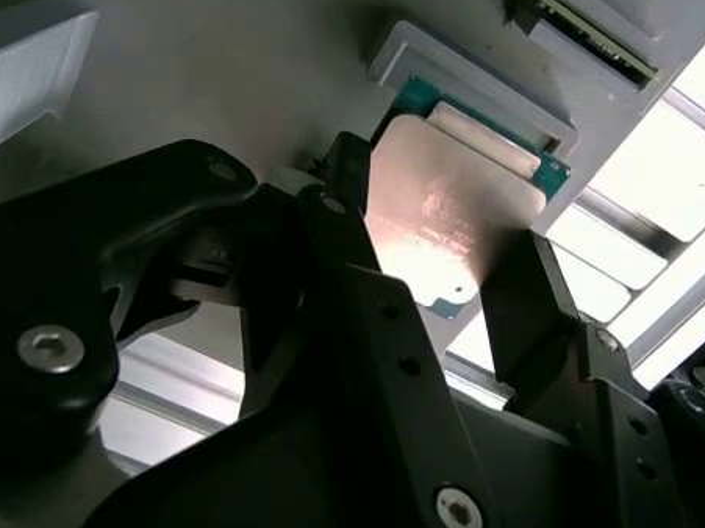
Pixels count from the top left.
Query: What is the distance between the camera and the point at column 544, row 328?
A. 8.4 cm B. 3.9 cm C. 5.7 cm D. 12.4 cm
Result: D.
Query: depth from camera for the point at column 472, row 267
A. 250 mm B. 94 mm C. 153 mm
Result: C.
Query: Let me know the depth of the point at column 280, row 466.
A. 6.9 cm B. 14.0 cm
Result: A.
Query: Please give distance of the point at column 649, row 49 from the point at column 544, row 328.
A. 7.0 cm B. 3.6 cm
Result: A.
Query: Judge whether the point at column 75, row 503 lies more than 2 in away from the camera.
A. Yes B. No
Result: A.
